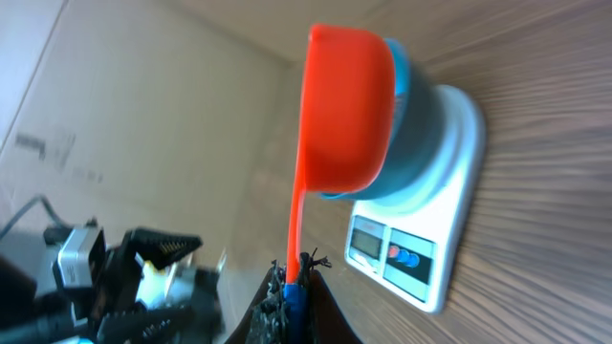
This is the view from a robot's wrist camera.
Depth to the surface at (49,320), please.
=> 11.9 inches
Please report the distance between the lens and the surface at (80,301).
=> 11.4 inches
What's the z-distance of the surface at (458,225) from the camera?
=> 10.5 inches
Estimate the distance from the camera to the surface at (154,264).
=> 15.1 inches
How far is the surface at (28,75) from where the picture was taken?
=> 32.2 inches
